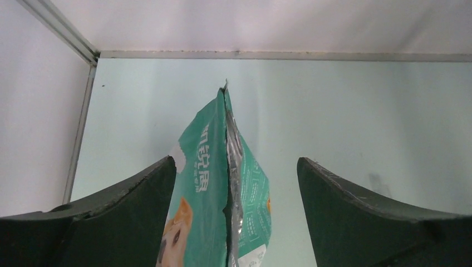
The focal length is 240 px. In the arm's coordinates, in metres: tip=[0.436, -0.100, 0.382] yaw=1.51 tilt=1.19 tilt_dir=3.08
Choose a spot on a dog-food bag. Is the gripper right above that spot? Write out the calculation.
Dog-food bag: at (217, 229)
Where the gripper would land: (234, 168)
Gap right in the picture ≈ -0.013 m
Gap up in the picture ≈ -0.041 m
Picture right, in the arm's axes = (cos(yaw), sin(yaw)) = (cos(1.51), sin(1.51)) = (0.061, 0.998)
Picture up, in the arm's axes = (-sin(yaw), cos(yaw)) = (-0.998, 0.061)
Move = gap right * picture right + gap up * picture up = -0.013 * (0.061, 0.998) + (-0.041) * (-0.998, 0.061) = (0.040, -0.015) m
Target = tip + move = (0.436, -0.100) + (0.040, -0.015) = (0.476, -0.115) m
Length of the move = sqrt(0.040^2 + (-0.015)^2) = 0.043 m
Lined up (within 0.02 m)? 0.043 >= 0.02, so no
